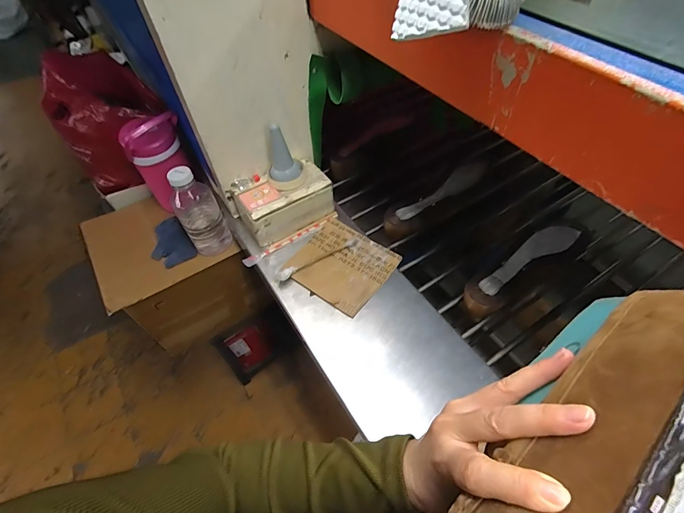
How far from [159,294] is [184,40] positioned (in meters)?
0.560

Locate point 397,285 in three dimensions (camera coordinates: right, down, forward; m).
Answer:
(0.111, 0.057, 0.735)

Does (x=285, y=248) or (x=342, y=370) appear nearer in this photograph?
(x=342, y=370)

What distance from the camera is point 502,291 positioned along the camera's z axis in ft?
2.358

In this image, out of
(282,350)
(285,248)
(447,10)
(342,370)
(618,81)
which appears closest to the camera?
(618,81)

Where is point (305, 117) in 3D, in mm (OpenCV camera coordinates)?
(-80, -307, 811)

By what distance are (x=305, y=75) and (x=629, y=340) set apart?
720 millimetres

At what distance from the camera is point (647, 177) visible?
0.311m

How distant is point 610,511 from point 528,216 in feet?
3.475

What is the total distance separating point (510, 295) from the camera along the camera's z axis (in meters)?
0.726

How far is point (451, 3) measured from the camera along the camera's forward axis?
0.333 m

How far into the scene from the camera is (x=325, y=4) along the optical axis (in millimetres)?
651

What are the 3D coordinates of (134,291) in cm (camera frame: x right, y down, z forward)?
(-49.5, 8.3, 87.6)

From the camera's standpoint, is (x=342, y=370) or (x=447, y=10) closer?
(x=447, y=10)

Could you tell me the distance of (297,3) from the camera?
642 millimetres

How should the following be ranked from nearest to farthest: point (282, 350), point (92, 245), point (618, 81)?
1. point (618, 81)
2. point (92, 245)
3. point (282, 350)

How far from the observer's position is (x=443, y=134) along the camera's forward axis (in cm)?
111.8

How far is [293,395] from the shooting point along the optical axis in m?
1.462

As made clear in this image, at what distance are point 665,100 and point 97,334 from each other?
1973 mm

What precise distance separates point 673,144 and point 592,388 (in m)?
0.214

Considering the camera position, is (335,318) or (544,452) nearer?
(544,452)

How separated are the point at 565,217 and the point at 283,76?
862 mm

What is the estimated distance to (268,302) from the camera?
1197 millimetres
